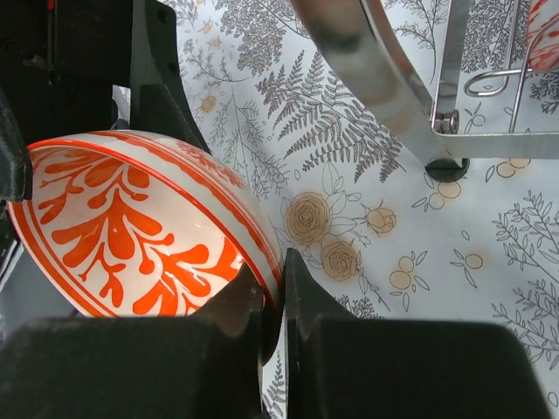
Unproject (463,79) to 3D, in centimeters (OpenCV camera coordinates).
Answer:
(10.9, -7.9, 20.2)

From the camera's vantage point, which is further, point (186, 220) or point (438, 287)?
point (438, 287)

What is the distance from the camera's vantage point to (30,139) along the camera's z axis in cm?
16.5

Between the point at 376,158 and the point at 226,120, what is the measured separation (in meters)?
0.161

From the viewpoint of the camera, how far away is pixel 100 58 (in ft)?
0.602

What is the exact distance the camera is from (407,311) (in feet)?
0.663

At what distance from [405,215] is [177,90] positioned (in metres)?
0.152

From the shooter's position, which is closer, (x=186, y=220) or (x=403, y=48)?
(x=186, y=220)

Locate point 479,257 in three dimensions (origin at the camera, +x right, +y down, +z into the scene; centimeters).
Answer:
(10.8, 2.4, 18.4)

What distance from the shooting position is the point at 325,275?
0.239 meters

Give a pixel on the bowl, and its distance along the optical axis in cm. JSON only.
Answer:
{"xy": [132, 227], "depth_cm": 16.1}

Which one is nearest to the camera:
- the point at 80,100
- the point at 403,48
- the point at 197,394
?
the point at 197,394

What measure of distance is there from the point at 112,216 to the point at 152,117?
0.060m

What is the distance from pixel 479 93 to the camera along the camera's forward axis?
19.3 cm

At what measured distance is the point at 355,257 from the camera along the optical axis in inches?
8.94

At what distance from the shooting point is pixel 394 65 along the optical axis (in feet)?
0.332

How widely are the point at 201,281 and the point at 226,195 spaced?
70 mm

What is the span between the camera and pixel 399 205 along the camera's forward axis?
21.5 cm
